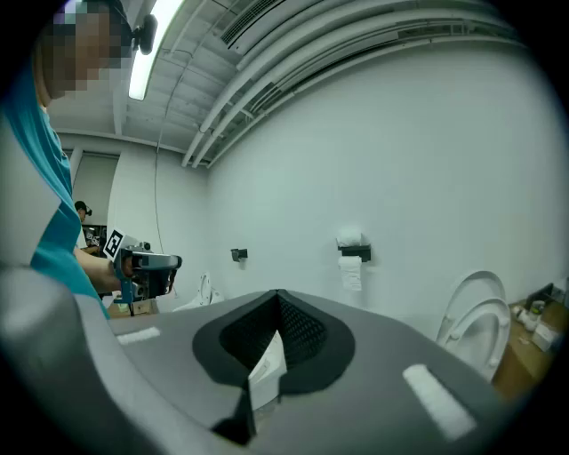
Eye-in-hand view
Between the spot at pixel (329, 168) and the holder @ (356, 253), the object deeper in the scene is the spot at pixel (329, 168).
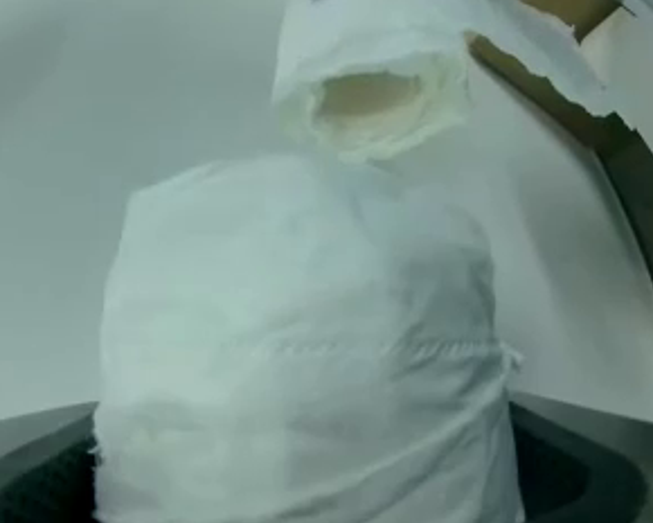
Between the spot at pixel (537, 402) and the spot at pixel (48, 325), the object deeper in the scene is the spot at pixel (48, 325).
